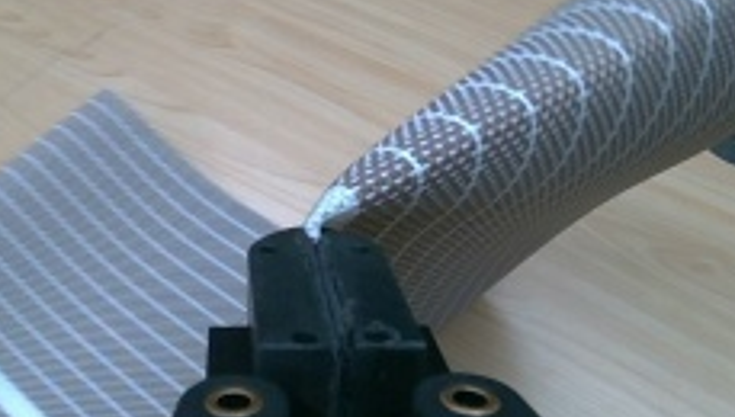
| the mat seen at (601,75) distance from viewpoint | 150mm |
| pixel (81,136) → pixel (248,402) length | 350mm |
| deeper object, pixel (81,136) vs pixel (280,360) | Pixel (81,136) |
